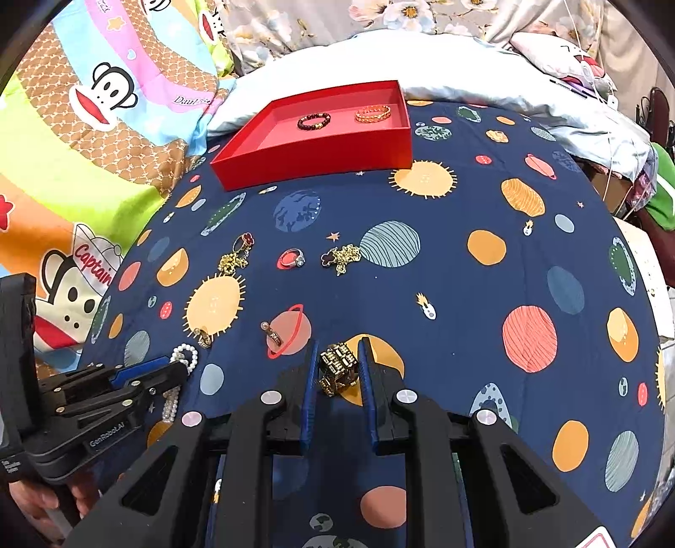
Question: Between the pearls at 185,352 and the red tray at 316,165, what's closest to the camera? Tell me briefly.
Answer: Pretty sure it's the pearls.

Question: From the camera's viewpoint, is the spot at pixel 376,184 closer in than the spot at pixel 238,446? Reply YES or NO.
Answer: NO.

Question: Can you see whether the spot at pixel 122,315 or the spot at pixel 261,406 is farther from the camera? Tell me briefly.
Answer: Farther: the spot at pixel 122,315

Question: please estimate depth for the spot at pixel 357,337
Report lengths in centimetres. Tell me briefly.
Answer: 17.1 centimetres from the camera.

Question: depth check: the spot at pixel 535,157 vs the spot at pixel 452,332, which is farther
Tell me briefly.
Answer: The spot at pixel 535,157, by depth.

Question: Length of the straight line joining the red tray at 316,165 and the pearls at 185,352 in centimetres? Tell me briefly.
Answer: Somewhere around 23.0 centimetres.

